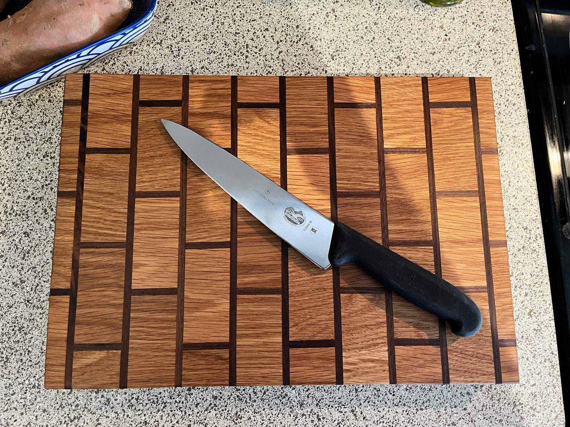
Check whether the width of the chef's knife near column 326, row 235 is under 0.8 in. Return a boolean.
false

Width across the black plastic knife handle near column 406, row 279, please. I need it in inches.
1.1

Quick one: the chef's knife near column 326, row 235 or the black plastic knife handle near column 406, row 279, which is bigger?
chef's knife

